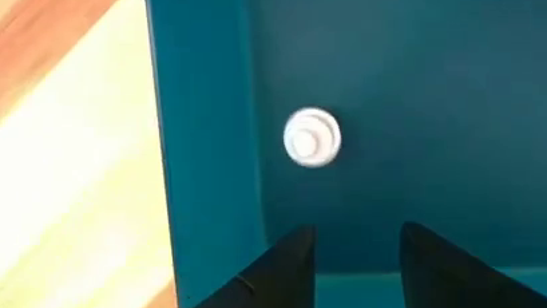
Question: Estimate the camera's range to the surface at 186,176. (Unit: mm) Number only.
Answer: 117

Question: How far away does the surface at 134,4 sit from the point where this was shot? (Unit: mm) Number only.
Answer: 175

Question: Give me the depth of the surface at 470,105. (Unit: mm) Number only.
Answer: 156

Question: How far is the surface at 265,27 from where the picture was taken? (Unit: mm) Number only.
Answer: 166

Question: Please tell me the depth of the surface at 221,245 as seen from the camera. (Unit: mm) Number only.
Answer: 135

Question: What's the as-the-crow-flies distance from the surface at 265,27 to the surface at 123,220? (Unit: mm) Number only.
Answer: 98

